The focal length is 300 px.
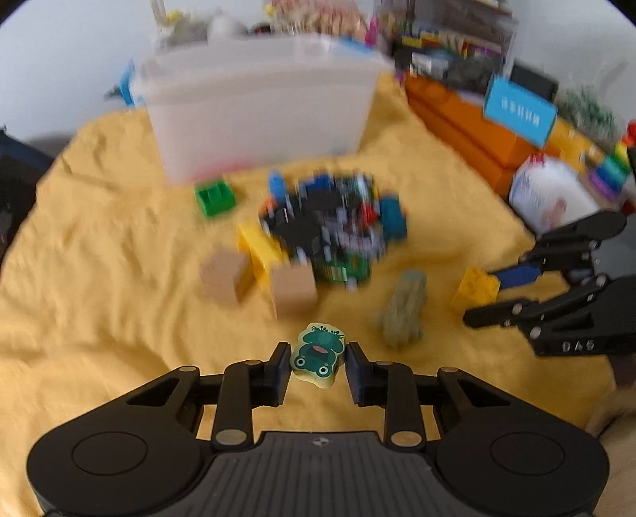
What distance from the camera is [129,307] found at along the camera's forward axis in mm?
205

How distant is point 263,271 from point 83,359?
155 millimetres

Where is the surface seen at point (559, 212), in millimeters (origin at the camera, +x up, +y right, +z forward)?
(91, 308, 278)

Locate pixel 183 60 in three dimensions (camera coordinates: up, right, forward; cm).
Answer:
(30.2, -18.2, 28.5)

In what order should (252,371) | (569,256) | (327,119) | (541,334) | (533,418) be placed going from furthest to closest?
(327,119)
(569,256)
(541,334)
(252,371)
(533,418)

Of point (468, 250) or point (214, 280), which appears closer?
point (214, 280)

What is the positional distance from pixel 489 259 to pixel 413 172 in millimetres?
145

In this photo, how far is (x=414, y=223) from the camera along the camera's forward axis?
27.9 centimetres

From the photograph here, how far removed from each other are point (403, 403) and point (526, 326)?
0.12m

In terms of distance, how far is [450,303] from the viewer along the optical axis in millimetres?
229

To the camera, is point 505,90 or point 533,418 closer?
point 533,418

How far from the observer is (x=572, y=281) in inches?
10.87

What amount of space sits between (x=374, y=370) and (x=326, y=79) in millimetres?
285

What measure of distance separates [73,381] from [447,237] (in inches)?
13.82

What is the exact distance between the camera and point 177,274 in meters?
0.23

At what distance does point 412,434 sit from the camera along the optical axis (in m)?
0.06

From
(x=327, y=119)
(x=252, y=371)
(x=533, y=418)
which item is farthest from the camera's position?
(x=327, y=119)

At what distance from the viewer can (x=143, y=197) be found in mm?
267

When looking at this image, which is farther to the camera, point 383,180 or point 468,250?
point 383,180

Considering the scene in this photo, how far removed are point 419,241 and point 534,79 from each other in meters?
0.30

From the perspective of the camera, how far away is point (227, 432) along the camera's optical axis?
0.06 meters

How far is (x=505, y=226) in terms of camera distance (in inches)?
11.74

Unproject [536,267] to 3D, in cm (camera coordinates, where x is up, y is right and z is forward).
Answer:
(1.3, 16.8, 18.3)
